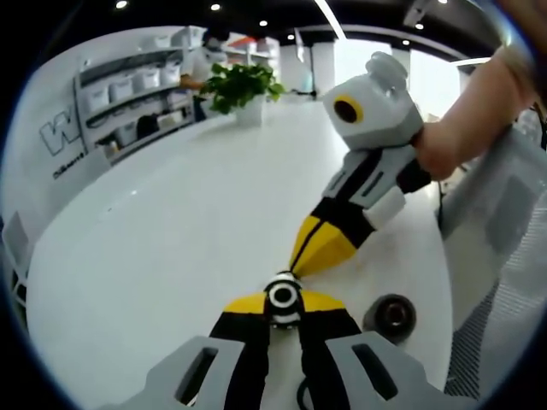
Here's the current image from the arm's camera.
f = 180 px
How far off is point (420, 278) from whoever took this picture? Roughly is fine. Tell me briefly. Measured from the camera, point (420, 278) is 13 centimetres away.
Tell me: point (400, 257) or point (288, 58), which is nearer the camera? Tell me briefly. Out of point (400, 257) and point (288, 58), closest to the camera is point (400, 257).
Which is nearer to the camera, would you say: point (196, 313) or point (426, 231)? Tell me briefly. Looking at point (196, 313) and point (426, 231), the camera sits closer to point (196, 313).
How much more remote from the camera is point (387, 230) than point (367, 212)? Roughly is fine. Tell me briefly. With point (367, 212) set to zero depth, point (387, 230) sits at 8 centimetres.
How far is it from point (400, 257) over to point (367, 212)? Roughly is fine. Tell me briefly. From point (400, 257) to point (367, 212) it is 10 centimetres.
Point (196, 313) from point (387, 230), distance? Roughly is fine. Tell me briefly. The distance from point (196, 313) to point (387, 230) is 22 centimetres.
